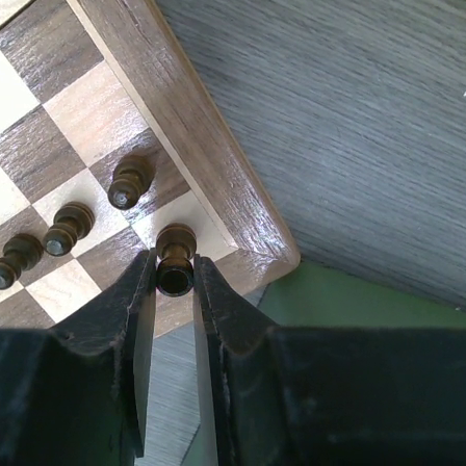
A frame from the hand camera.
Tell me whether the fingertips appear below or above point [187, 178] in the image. Below.
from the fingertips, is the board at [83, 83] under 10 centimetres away Yes.
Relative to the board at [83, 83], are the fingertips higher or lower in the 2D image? Lower.
